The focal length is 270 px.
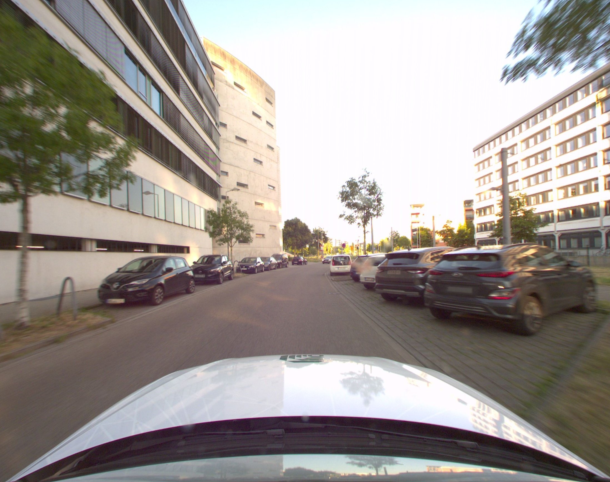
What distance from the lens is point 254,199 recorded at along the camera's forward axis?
3898cm

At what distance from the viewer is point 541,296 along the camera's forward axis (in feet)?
16.2

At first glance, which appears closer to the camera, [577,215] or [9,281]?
[9,281]

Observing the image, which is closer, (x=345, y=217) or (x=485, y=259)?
(x=485, y=259)

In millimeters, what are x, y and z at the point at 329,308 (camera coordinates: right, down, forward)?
(707, 1965, 7887)

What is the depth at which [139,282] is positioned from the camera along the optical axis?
783 centimetres

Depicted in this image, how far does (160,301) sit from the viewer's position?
330 inches

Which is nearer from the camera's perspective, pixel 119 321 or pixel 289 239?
pixel 119 321

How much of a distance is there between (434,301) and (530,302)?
1483mm

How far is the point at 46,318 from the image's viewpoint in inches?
232

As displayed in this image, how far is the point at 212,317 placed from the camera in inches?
266

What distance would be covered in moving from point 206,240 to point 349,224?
16.0 meters

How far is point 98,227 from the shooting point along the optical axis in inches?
493

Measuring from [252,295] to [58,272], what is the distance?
768 cm

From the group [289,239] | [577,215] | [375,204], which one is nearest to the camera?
[375,204]

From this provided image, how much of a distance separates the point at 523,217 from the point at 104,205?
117 ft

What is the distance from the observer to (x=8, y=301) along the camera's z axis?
8365 millimetres

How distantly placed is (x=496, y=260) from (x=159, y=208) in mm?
18894

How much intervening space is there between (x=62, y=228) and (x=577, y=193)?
55312 mm

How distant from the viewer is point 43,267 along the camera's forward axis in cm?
970

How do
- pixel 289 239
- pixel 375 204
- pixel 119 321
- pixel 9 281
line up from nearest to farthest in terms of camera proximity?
pixel 119 321 < pixel 9 281 < pixel 375 204 < pixel 289 239

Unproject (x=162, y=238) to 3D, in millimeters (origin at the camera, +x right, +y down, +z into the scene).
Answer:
(-9934, -163, 18394)

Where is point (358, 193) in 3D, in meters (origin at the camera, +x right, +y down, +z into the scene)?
(3.42, -3.02, 17.67)
